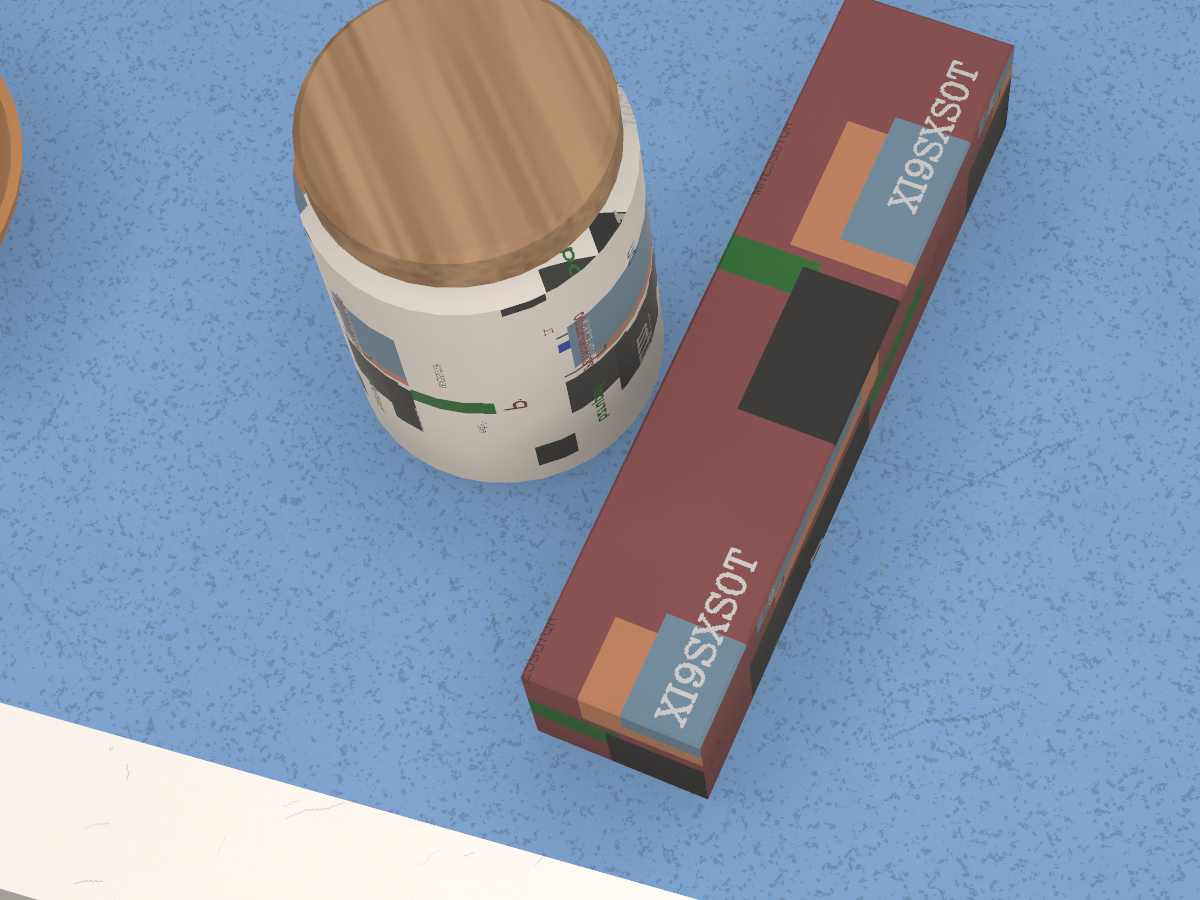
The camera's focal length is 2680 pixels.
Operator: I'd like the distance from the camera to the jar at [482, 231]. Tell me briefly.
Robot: About 59 cm.
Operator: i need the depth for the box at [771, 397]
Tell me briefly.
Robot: 65 cm.
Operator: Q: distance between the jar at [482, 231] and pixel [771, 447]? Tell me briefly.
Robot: Around 10 cm.
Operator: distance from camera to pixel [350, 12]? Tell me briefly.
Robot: Maybe 76 cm.
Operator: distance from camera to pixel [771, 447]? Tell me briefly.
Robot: 64 cm from the camera.
